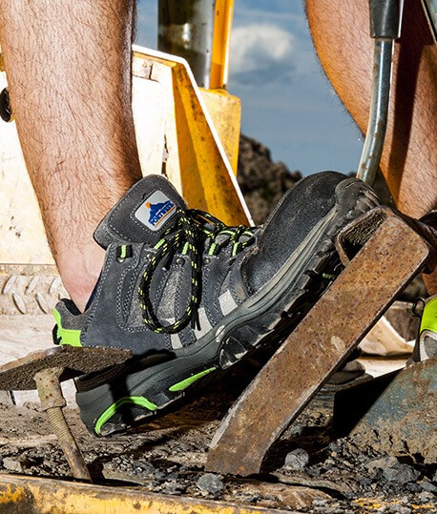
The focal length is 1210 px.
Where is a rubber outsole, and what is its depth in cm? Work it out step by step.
Location: (225, 337)
Endpoints: (91, 431), (377, 205)
Apparent size = √((377 - 91)² + (431 - 205)²) = 365 px
True size ≈ 29.8 cm
Depth = focal length · true size / apparent size = 1210 · 29.8 / 365 = 98.8 cm
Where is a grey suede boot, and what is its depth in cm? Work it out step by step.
Location: (200, 289)
Endpoints: (77, 380), (364, 183)
Apparent size = √((364 - 77)² + (380 - 183)²) = 348 px
True size ≈ 28.8 cm
Depth = focal length · true size / apparent size = 1210 · 28.8 / 348 = 100.1 cm
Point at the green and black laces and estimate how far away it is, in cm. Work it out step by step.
Location: (194, 248)
Endpoints: (147, 325), (217, 218)
Apparent size = √((217 - 147)² + (325 - 218)²) = 128 px
True size ≈ 10.8 cm
Depth = focal length · true size / apparent size = 1210 · 10.8 / 128 = 102.1 cm
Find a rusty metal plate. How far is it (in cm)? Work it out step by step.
Location: (317, 346)
Endpoints: (216, 470), (412, 230)
Apparent size = √((412 - 216)² + (470 - 230)²) = 310 px
True size ≈ 23.7 cm
Depth = focal length · true size / apparent size = 1210 · 23.7 / 310 = 92.5 cm
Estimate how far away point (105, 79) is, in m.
1.059
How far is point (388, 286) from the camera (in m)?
0.911
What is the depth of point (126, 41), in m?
1.083
